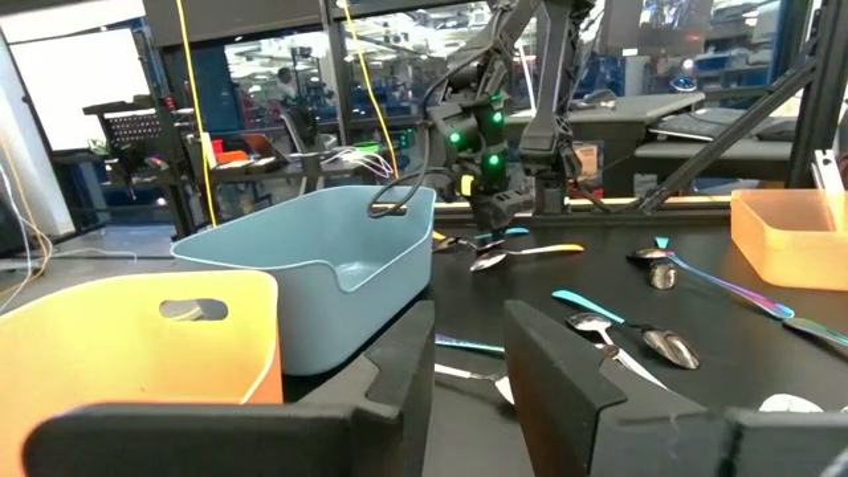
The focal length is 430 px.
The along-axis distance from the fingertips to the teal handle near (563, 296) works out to 34.4 cm.
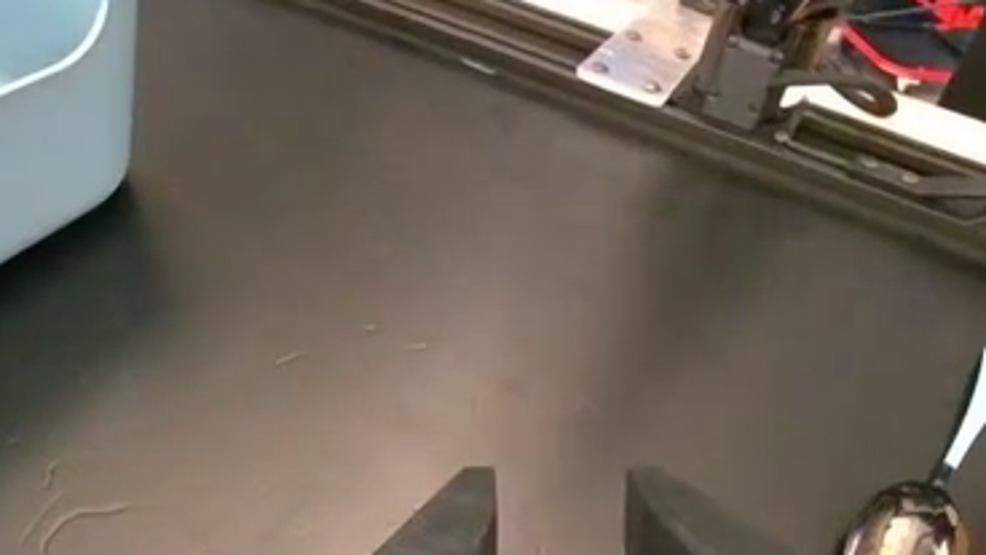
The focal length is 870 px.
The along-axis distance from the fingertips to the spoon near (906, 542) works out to 14.5 cm.
